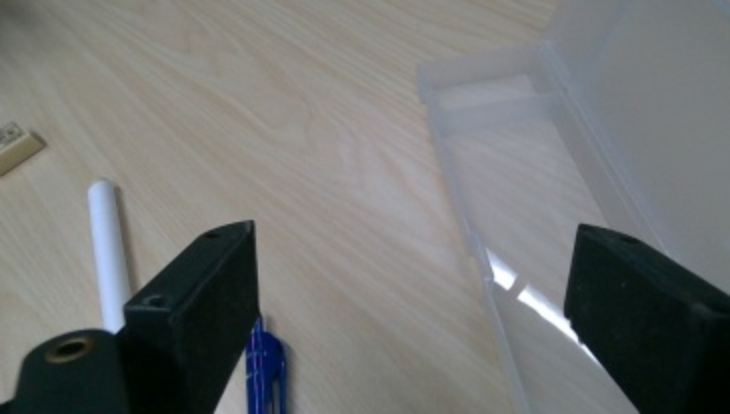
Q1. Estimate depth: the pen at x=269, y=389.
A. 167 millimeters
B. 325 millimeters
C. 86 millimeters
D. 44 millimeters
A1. A

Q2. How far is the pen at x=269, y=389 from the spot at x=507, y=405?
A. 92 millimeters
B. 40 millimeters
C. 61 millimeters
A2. A

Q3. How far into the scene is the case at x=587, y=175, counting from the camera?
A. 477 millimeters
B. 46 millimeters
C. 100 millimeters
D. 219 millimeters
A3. D

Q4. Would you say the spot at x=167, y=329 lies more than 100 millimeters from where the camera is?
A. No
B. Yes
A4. A

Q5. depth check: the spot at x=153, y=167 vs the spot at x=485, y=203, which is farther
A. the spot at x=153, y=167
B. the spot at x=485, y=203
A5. A

